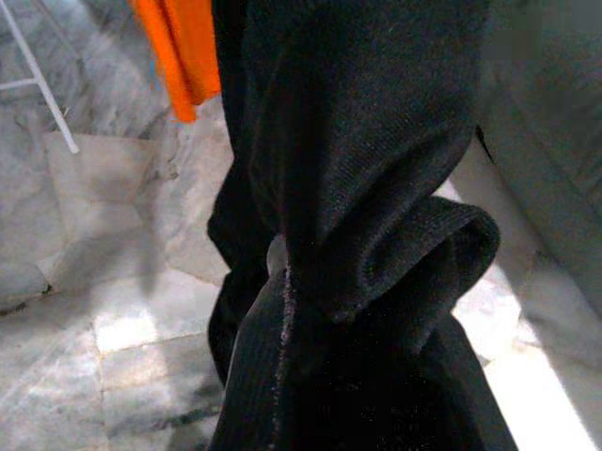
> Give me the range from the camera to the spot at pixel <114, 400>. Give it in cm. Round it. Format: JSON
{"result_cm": 69}
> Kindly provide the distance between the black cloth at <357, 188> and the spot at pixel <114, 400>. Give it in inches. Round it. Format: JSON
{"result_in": 31}
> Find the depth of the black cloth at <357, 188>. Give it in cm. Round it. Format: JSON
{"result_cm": 6}
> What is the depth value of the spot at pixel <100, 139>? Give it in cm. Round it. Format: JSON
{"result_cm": 99}
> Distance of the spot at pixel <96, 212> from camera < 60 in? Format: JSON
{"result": true}
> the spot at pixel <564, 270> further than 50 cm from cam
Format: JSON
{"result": true}
